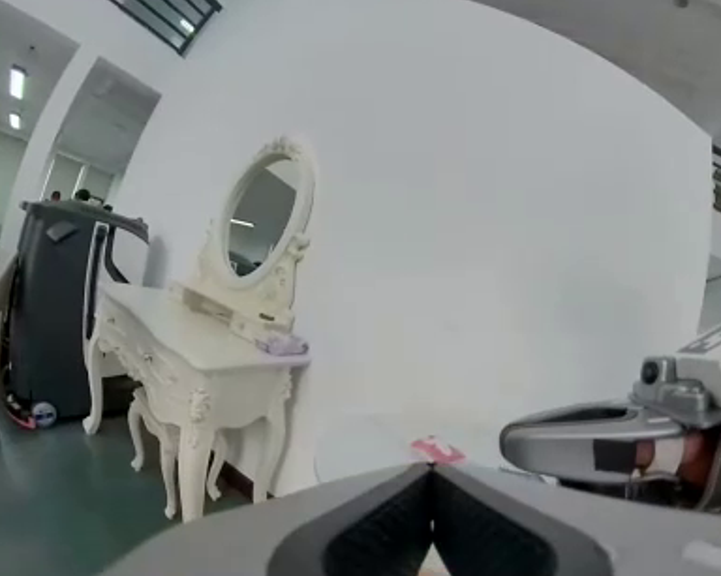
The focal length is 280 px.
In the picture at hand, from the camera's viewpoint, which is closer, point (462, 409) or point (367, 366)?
point (462, 409)

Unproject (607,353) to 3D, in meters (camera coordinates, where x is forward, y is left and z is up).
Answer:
(0.611, -0.714, -0.176)

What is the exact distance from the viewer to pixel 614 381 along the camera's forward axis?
0.583 metres

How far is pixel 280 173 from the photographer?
1304 millimetres

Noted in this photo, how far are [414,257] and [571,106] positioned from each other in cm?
83.2

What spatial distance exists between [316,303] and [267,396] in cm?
38.3

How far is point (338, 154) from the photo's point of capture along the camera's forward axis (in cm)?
119.0

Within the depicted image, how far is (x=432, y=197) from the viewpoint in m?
0.959

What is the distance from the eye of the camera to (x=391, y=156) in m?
1.070

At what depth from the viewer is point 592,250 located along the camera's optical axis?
0.685 meters

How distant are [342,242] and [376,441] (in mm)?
747

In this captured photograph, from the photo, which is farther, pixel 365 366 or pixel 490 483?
pixel 365 366

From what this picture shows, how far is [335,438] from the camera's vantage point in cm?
50.7

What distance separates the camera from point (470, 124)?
0.949 meters

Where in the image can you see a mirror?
(267, 218)

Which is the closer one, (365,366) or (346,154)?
(365,366)

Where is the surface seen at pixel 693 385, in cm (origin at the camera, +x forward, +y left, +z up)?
(8.9, -19.7, -5.2)

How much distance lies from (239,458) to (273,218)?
43.52 inches
